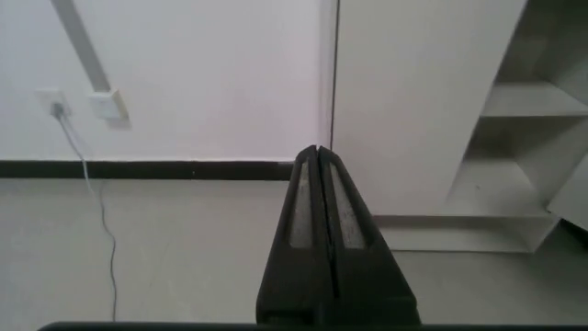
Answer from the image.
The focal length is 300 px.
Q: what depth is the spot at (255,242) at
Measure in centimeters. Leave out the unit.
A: 65.6
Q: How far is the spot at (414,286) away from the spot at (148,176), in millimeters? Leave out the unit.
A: 681
